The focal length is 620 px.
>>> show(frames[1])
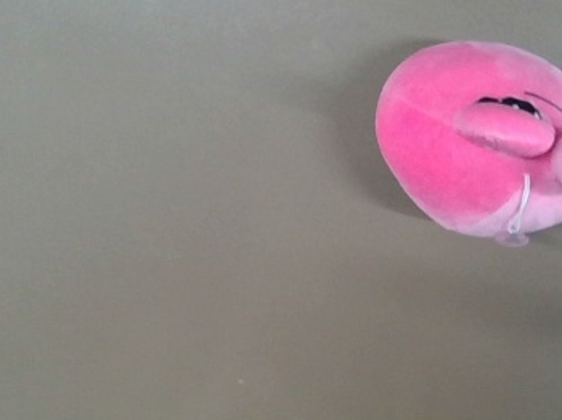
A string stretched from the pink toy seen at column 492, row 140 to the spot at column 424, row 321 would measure 27 centimetres.
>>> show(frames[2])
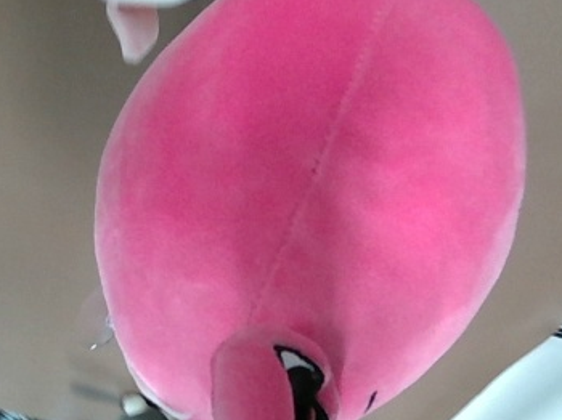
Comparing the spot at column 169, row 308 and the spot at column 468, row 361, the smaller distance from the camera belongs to the spot at column 169, row 308.
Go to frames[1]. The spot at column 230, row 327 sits 65 centimetres from the camera.
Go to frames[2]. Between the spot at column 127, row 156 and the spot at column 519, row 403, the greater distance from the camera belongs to the spot at column 519, row 403.
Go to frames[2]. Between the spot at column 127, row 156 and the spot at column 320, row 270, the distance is 7 centimetres.
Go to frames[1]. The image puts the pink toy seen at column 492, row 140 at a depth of 39 centimetres.
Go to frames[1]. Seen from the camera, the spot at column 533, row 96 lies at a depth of 44 centimetres.
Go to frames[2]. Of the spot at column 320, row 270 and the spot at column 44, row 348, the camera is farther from the spot at column 44, row 348.
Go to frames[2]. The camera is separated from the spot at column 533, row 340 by 85 centimetres.
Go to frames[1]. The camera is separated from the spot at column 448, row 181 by 46 centimetres.
